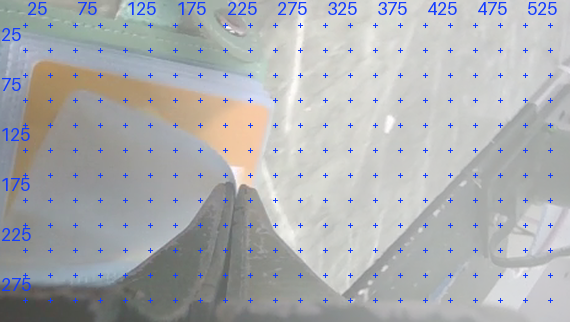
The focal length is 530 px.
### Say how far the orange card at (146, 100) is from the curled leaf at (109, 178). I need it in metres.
0.026 m

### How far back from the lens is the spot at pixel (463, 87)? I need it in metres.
0.342 m

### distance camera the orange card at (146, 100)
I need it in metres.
0.161 m

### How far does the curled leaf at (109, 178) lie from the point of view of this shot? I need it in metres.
0.154 m

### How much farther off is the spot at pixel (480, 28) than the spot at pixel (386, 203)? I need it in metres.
0.048 m

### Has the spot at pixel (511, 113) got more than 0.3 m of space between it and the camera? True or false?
true

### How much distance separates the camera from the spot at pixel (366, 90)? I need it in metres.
0.260 m

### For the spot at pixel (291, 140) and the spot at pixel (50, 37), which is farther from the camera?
the spot at pixel (291, 140)

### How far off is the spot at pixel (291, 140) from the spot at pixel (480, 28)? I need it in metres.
0.188 m

